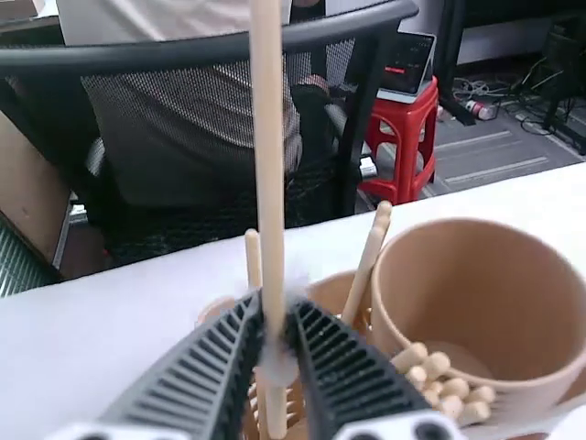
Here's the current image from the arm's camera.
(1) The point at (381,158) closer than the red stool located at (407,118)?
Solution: no
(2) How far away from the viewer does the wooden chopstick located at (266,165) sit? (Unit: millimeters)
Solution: roughly 107 mm
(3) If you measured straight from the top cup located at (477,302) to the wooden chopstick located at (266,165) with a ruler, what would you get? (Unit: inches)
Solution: roughly 5.7 in
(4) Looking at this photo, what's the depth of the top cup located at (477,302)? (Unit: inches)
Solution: roughly 7.9 in
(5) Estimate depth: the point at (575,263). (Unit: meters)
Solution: roughly 0.388 m
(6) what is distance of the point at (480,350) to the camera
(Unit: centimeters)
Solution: roughly 21.1 cm
